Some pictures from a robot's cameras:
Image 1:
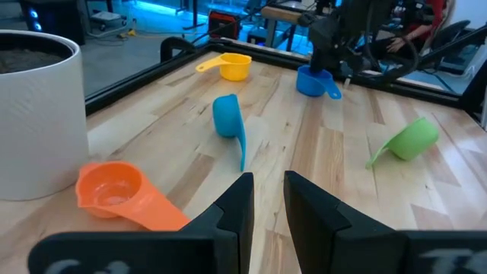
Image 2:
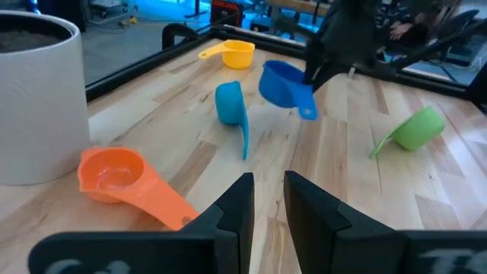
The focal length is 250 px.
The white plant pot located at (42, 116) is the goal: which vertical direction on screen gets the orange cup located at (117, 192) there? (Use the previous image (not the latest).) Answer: Up.
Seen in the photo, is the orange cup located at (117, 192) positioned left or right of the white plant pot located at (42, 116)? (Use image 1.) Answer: Right.
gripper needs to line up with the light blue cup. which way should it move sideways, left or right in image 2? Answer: Left.
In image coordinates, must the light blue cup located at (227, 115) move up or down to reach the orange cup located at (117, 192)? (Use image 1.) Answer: Down.
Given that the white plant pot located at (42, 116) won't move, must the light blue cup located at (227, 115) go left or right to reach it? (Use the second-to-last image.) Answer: Left.
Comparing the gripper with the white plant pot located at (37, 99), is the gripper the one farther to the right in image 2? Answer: Yes.
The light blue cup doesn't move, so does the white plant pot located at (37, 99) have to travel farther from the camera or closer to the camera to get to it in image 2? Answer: Farther.
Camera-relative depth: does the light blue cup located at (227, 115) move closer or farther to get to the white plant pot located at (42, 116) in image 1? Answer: Closer.
